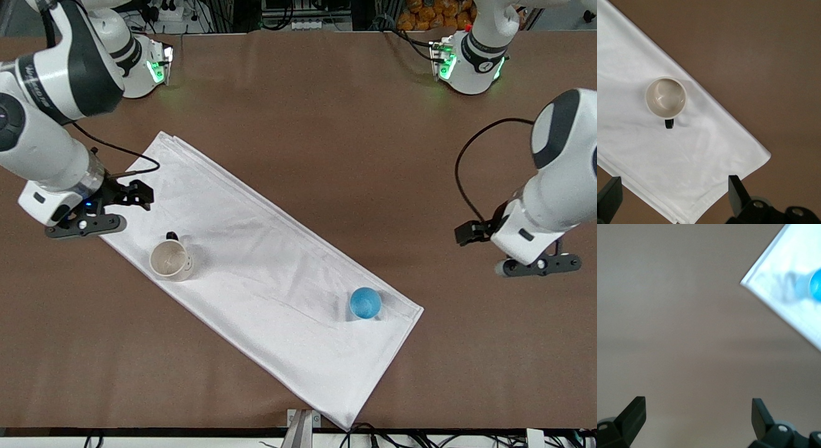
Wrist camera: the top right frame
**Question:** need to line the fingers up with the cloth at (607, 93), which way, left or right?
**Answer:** left

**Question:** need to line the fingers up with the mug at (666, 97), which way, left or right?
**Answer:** left

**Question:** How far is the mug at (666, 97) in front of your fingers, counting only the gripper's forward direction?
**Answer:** 314 mm

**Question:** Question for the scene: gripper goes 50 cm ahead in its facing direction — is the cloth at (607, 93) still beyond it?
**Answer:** no

